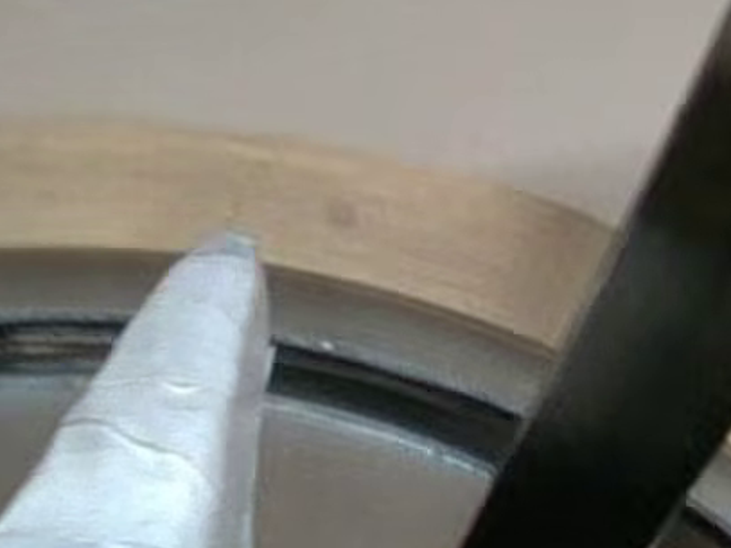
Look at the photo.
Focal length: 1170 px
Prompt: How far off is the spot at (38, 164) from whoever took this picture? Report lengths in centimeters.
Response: 18 cm

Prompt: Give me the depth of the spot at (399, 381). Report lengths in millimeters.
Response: 169 mm

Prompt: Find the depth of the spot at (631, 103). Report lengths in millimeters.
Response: 223 mm

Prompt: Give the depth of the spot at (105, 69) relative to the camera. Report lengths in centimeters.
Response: 21 cm

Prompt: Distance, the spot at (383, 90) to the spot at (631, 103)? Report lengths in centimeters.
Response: 5 cm

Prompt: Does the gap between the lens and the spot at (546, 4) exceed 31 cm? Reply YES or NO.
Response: NO

